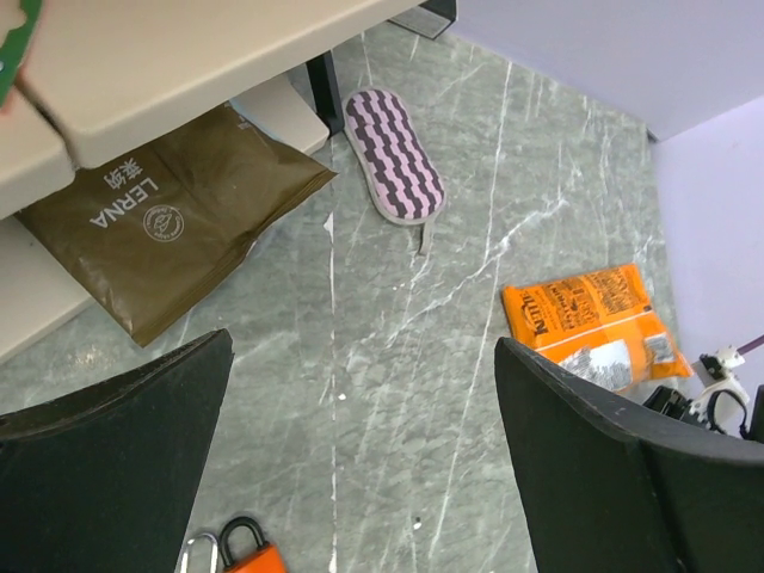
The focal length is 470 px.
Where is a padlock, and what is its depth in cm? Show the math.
Position in the image: (264, 554)
Endpoints: (220, 544), (272, 544)
Size in the image = 272 - 220 = 52 px
Actual size ~ 3.9 cm
Depth = focal length * actual size / size in the image = 470 * 3.9 / 52 = 35.2 cm
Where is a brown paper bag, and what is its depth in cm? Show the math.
Position in the image: (149, 229)
Endpoints: (82, 283), (250, 125)
Size in the image = sqrt((250 - 82)**2 + (283 - 125)**2) = 231 px
Actual size ~ 15.9 cm
Depth = focal length * actual size / size in the image = 470 * 15.9 / 231 = 32.4 cm
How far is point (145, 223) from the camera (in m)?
0.32
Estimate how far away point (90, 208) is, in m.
0.30
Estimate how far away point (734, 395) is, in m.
0.49
